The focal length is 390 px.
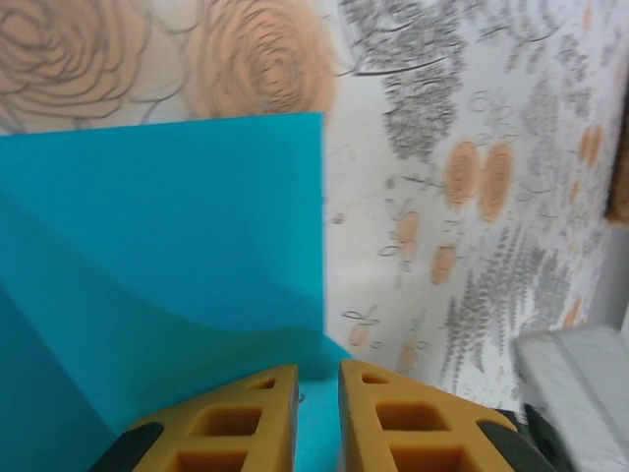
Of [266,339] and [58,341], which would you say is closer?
[58,341]

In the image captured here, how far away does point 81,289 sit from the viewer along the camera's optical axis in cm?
6.6

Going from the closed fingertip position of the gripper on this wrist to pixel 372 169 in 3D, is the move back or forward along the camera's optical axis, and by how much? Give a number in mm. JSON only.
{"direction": "forward", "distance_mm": 26}

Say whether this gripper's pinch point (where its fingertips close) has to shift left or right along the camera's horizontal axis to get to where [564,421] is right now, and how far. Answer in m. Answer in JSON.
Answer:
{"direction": "right", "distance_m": 0.050}

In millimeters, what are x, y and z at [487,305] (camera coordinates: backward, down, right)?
(-225, 40, 104)

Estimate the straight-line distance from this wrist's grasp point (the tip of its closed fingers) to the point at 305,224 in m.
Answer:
0.039

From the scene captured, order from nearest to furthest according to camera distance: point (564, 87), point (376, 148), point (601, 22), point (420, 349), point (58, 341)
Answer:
point (58, 341) < point (376, 148) < point (420, 349) < point (564, 87) < point (601, 22)

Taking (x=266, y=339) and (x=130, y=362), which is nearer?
(x=130, y=362)

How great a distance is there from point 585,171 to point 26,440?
398 mm

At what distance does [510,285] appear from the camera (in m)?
0.249

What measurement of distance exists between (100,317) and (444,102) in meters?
0.129

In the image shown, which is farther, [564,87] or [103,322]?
[564,87]

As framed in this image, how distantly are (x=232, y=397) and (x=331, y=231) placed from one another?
55 mm

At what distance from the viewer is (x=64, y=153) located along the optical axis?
0.197 ft

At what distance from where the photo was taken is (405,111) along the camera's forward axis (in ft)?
0.408

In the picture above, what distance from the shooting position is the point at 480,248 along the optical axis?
19.6 centimetres

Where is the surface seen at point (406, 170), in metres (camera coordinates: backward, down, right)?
(-0.132, -0.022, 0.033)

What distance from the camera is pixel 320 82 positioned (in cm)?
9.6

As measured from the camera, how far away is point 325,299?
0.383ft

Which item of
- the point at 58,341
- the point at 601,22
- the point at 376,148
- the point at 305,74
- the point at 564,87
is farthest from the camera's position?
the point at 601,22

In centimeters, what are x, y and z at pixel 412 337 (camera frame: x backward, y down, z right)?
(-16.4, 4.3, 4.3)

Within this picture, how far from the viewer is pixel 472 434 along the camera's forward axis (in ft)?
0.194

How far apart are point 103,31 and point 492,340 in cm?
25.9

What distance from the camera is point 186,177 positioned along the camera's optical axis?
74 mm

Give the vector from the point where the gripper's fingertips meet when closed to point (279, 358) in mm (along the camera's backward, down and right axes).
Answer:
(-8, -3, -10)

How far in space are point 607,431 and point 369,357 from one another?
0.078m

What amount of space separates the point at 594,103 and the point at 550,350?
29.4 centimetres
